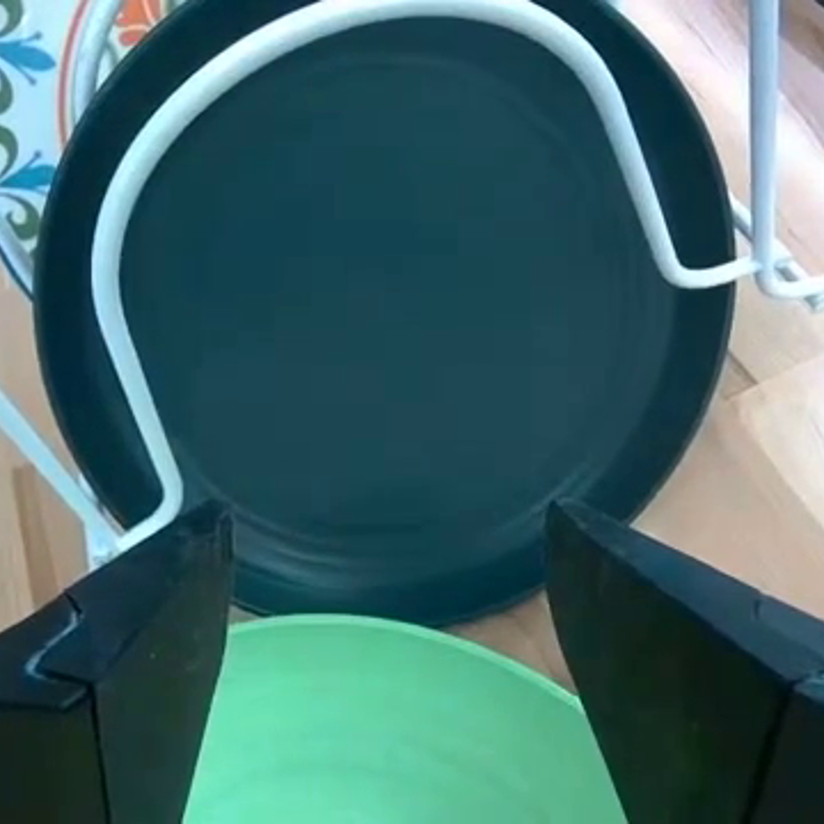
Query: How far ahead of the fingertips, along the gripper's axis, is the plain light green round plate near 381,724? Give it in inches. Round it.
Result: In the pointing direction, the distance still to close between the jaws and the plain light green round plate near 381,724 is 3 in.
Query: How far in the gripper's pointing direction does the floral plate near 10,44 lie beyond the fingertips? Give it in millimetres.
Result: Only counting the approach direction, the floral plate near 10,44 is forward of the fingertip plane by 134 mm.
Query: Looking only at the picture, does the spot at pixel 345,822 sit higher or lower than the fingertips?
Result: In the picture, the spot at pixel 345,822 appears lower than the fingertips.
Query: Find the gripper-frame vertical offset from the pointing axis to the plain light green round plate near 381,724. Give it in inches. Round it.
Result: The up/down move of the end effector in its own frame that lines it up with the plain light green round plate near 381,724 is 4 in down.
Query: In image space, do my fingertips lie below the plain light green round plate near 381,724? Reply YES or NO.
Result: NO.
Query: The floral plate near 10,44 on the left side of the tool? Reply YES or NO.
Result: YES
